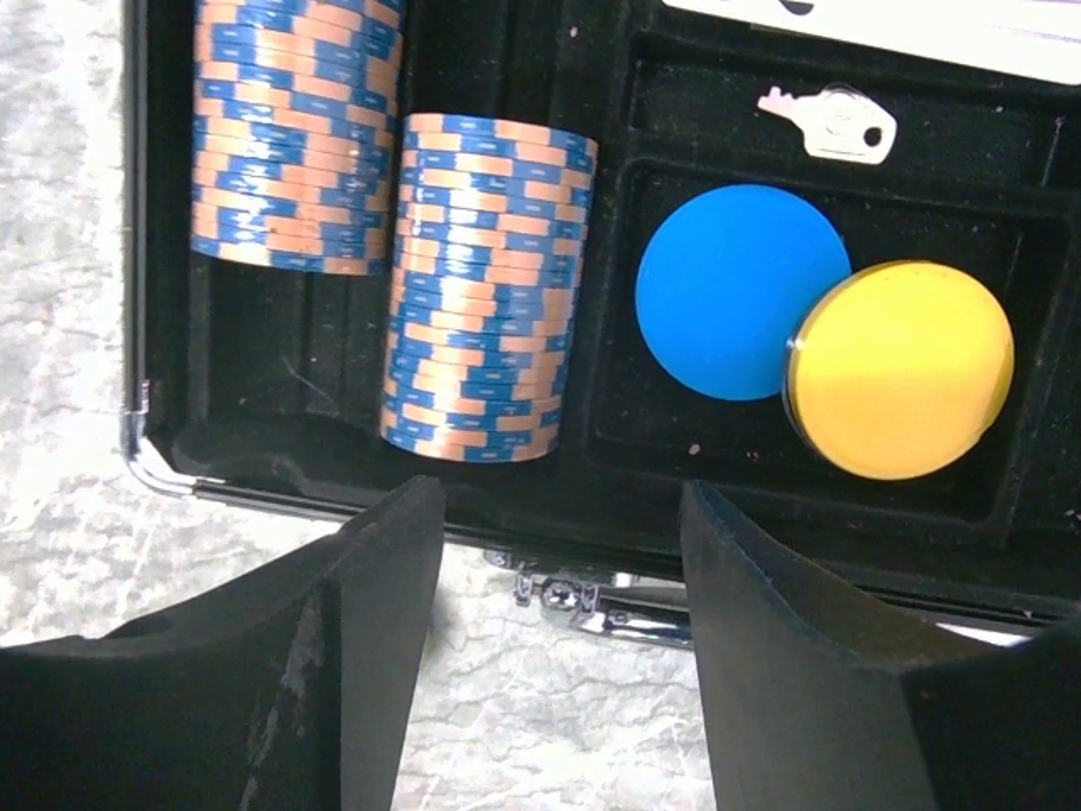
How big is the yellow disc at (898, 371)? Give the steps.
Real size ≈ 5.0 cm
Edge pixels: (819, 451), (984, 286)
Size in pixels = sqrt((984 - 819)^2 + (451 - 286)^2) = 233 px
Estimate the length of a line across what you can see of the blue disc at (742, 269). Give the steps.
Real size ≈ 4.9 cm
Edge pixels: (677, 378), (788, 193)
Size in pixels = sqrt((788 - 677)^2 + (378 - 193)^2) = 216 px
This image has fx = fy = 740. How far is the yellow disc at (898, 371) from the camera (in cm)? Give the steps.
Distance from the camera = focal length * real size / size in pixels = 740 * 5.0 / 233 = 15.9 cm
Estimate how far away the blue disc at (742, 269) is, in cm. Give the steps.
Distance from the camera = focal length * real size / size in pixels = 740 * 4.9 / 216 = 16.8 cm
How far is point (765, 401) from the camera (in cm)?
17.9
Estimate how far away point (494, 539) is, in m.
0.159
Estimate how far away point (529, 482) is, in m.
0.167
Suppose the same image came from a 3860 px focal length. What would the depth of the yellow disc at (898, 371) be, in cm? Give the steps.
Distance from the camera = focal length * real size / size in pixels = 3860 * 5.0 / 233 = 82.8 cm
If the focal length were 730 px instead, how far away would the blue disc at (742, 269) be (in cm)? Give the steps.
Distance from the camera = focal length * real size / size in pixels = 730 * 4.9 / 216 = 16.6 cm
